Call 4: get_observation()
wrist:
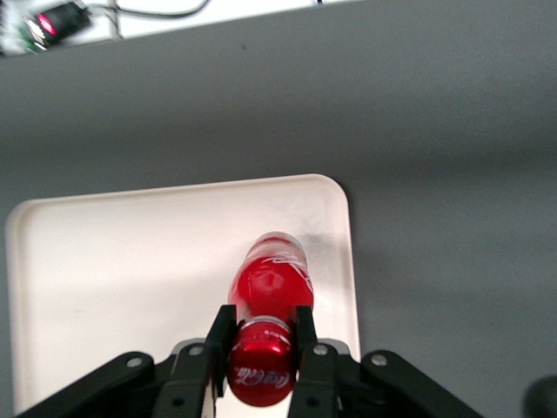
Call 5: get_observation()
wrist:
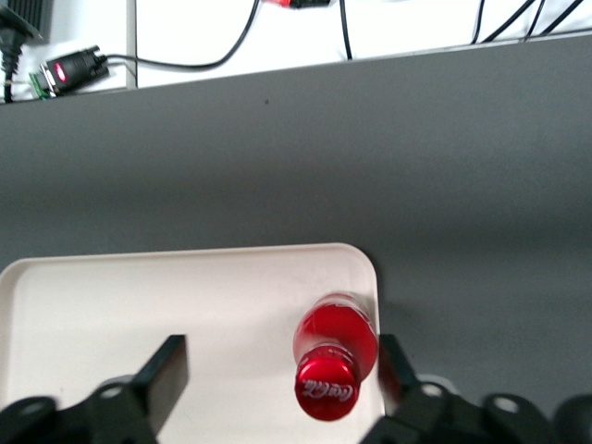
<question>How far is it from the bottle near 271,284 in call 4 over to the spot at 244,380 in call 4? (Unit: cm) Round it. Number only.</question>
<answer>5</answer>
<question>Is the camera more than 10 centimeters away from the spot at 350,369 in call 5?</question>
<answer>Yes</answer>
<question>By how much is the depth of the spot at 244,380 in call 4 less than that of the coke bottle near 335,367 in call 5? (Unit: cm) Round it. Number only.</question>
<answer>4</answer>
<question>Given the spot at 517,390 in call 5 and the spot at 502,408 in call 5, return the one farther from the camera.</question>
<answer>spot at 517,390 in call 5</answer>
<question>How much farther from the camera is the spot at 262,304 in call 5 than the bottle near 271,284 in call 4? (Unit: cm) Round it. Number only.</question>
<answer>17</answer>
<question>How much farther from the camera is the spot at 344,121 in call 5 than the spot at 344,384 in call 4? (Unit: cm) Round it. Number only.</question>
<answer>27</answer>
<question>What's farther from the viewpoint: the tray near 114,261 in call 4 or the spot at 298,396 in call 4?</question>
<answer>tray near 114,261 in call 4</answer>
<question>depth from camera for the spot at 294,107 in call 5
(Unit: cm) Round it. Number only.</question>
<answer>36</answer>
